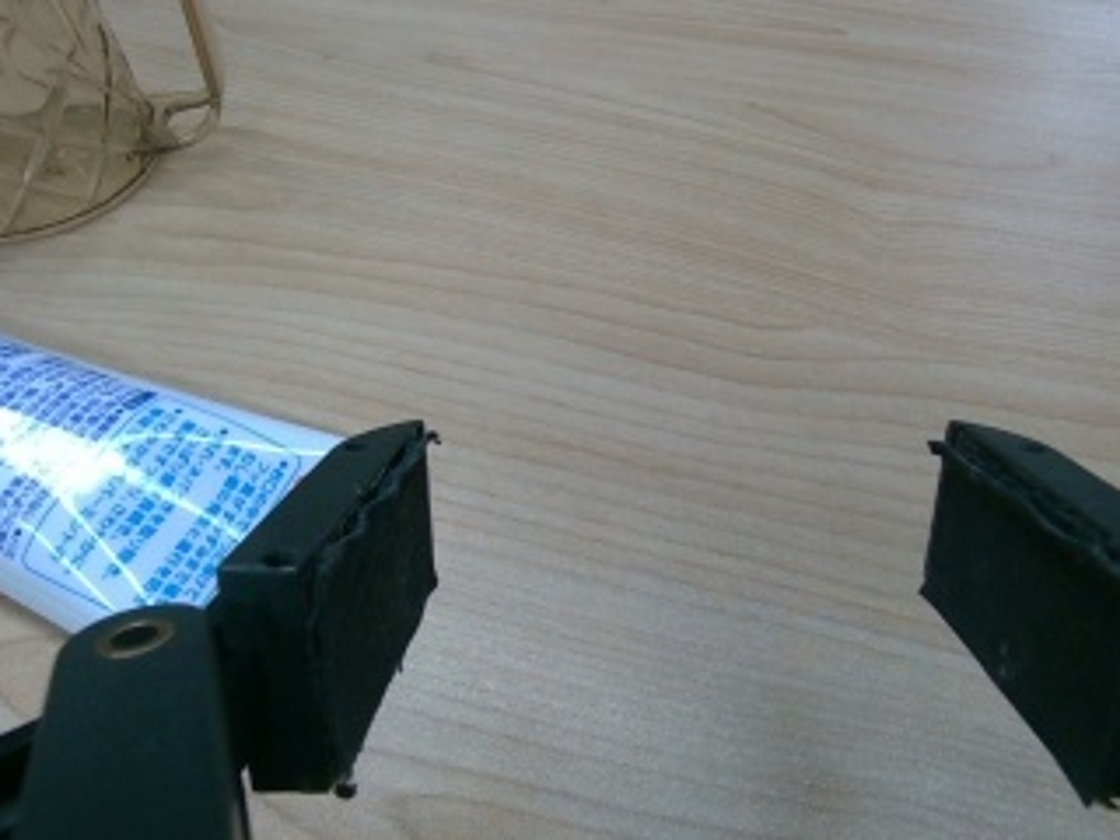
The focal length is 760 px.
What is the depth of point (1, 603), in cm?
15.1
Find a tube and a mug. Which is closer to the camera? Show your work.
Tube: pixel (82, 481), depth ≈ 14.1 cm
Mug: pixel (26, 134), depth ≈ 20.1 cm
Depths: 14.1 < 20.1
Closer: tube
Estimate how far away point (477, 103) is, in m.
0.254
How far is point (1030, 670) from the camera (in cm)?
7.9
